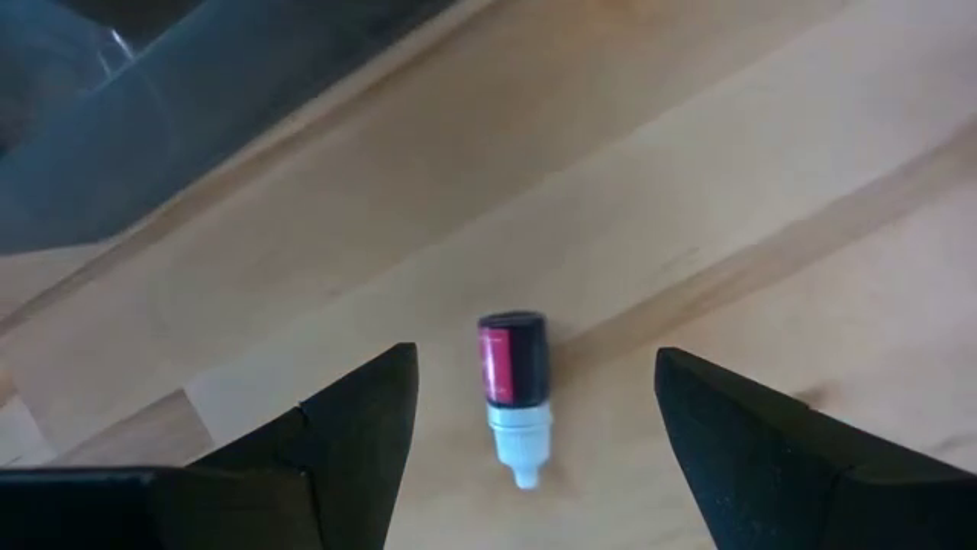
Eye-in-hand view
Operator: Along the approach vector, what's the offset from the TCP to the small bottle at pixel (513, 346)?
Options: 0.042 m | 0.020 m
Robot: 0.020 m
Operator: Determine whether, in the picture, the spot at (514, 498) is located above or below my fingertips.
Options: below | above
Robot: below
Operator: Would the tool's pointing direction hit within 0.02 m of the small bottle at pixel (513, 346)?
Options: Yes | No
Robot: Yes
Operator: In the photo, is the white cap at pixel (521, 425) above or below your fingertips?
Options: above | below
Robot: below
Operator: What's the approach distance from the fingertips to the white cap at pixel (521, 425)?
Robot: 0.015 m
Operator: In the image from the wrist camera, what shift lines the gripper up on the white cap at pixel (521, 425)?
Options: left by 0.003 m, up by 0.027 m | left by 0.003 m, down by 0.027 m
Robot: left by 0.003 m, down by 0.027 m
